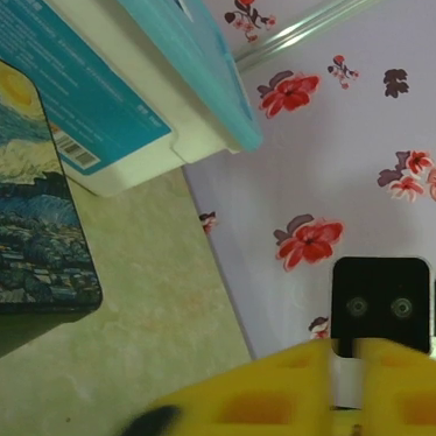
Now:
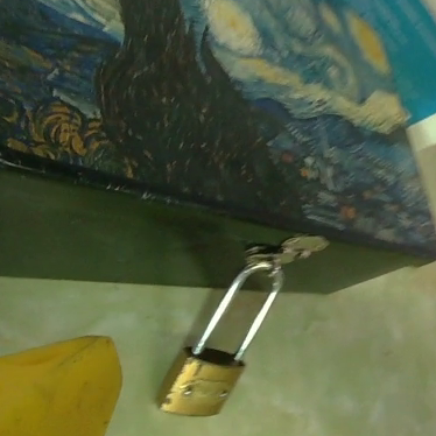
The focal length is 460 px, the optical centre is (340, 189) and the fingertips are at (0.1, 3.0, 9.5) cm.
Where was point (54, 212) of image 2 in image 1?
out of view
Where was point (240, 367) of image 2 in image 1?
out of view
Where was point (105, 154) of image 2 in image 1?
out of view
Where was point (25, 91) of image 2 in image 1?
out of view
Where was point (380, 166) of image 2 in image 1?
[11, 221]
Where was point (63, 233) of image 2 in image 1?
out of view
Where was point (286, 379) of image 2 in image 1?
out of view
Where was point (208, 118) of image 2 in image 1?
out of view
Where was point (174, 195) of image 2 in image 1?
out of view
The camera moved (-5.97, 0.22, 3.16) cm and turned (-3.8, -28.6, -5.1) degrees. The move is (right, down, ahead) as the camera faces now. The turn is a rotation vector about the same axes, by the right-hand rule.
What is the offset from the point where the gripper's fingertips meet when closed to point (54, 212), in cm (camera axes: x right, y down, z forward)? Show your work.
In image 1: out of view, so can't triangulate
Depth ≈ 12.3 cm
Right of the camera ≈ -7.8 cm
Down from the camera ≈ 0.6 cm
From the fingertips = (right, down, depth) - fingertips = (-7.8, 0.6, 12.3) - (0.1, 3.0, 9.5) = (-7.9, -2.4, 2.8) cm
If I closed now, would that point be between the fingertips? no
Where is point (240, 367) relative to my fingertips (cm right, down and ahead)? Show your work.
In image 1: out of view, so can't triangulate
Depth ≈ 20.2 cm
Right of the camera = (x - centre x) · depth / focal length = (240 - 340) · 20.2 / 460 = -4.4 cm
Down from the camera = (y - centre y) · depth / focal length = (367 - 189) · 20.2 / 460 = 7.8 cm
From the fingertips = (right, down, depth) - fingertips = (-4.4, 7.8, 20.2) - (0.1, 3.0, 9.5) = (-4.5, 4.8, 10.7) cm
If I closed now, would that point be between the fingertips? no
